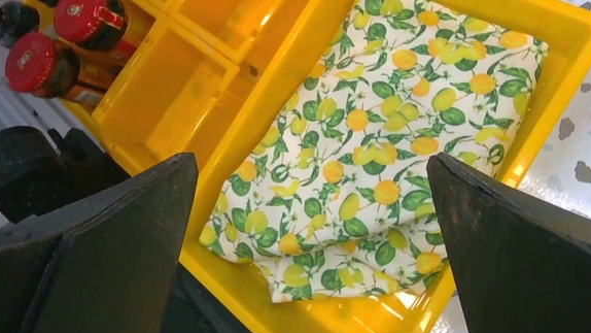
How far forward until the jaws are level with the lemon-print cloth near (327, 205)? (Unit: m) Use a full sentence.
Moving straight along its axis, the tool tip reaches the level of the lemon-print cloth near (327, 205) after 0.087 meters.

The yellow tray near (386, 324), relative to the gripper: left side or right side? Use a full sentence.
The yellow tray near (386, 324) is positioned to the gripper's right.

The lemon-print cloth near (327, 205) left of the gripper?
no

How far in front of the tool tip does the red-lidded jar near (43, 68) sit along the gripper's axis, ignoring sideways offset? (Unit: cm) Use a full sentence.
The fingertips would draw level with the red-lidded jar near (43, 68) after a forward move of 21.2 centimeters.

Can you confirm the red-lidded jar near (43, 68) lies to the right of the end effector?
no

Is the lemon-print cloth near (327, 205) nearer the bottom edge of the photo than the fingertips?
Yes.

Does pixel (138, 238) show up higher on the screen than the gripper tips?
No.

